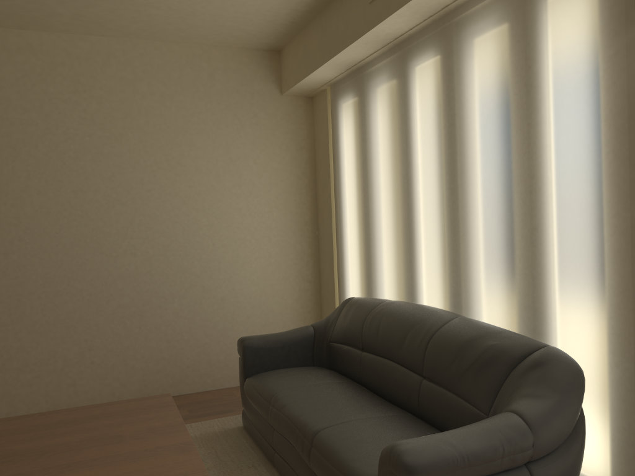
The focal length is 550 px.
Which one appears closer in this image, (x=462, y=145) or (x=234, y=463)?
(x=462, y=145)

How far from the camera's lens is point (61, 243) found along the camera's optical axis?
4.35 metres

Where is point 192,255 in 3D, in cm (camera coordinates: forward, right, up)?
(473, -108, -15)

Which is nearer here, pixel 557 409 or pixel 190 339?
pixel 557 409

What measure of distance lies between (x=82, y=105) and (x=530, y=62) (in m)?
3.41

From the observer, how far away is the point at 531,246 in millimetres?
2623

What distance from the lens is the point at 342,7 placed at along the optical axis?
3.75 m

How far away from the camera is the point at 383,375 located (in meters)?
3.11

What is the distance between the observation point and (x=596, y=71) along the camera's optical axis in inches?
88.2

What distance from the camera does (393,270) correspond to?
3848 mm

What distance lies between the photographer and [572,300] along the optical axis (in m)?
2.41

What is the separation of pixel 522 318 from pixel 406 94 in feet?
5.42

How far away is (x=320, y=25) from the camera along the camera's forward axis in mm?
4125

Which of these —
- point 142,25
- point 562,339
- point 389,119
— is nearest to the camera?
point 562,339

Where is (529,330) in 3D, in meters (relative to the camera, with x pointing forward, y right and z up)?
(2.66, 1.03, -0.45)

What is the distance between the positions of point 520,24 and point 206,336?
11.3 ft

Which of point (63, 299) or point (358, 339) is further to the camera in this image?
point (63, 299)

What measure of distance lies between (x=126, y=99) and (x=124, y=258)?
1305 mm

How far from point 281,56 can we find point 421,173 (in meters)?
2.19

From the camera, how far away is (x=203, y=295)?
188 inches

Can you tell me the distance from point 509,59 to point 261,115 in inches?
106

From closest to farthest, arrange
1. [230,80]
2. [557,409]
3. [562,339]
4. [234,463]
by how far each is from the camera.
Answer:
[557,409]
[562,339]
[234,463]
[230,80]

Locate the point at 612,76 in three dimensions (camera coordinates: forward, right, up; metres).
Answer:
(2.17, 1.17, 0.64)
